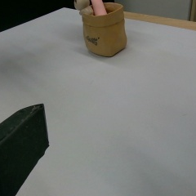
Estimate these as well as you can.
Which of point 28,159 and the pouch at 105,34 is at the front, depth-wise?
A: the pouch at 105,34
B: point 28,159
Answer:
B: point 28,159
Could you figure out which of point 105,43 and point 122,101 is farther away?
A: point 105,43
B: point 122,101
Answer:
A: point 105,43
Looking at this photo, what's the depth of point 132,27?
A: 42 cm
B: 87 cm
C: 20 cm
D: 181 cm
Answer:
A: 42 cm
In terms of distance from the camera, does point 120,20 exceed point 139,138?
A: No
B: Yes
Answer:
B: Yes
